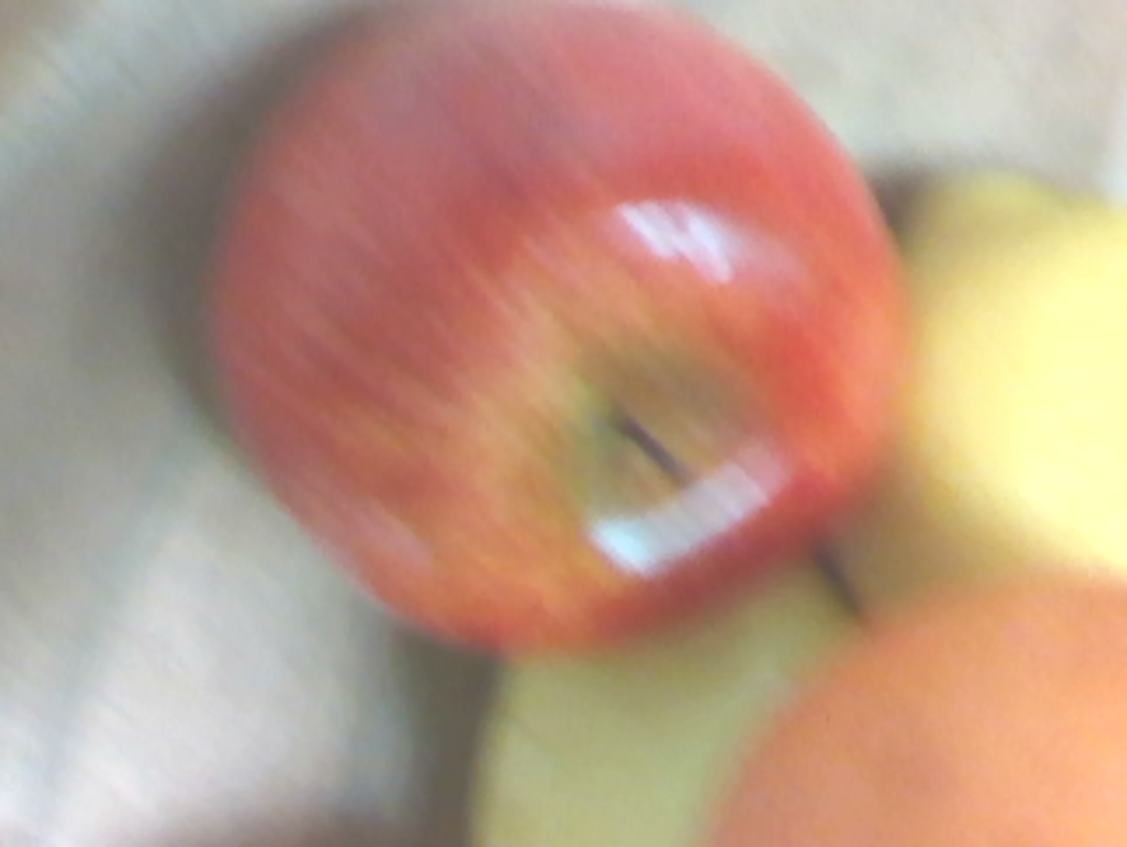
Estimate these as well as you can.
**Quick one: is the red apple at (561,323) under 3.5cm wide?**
no

